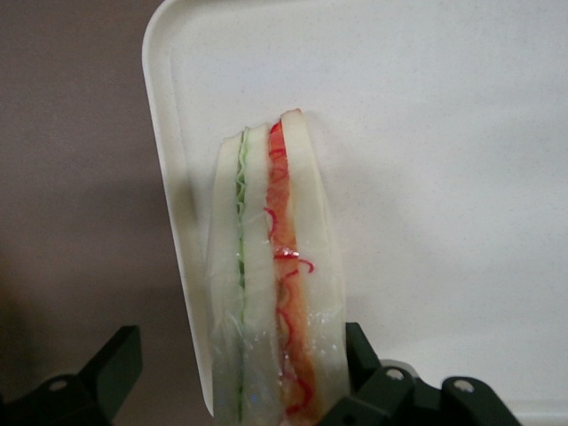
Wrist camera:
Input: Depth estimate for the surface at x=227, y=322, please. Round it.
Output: Close to 12 cm.
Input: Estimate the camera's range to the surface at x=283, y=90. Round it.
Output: Estimated at 19 cm.
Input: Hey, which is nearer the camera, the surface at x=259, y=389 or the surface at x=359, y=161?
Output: The surface at x=259, y=389, I think.
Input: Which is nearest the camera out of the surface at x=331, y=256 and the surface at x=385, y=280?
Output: The surface at x=331, y=256 is the nearer one.
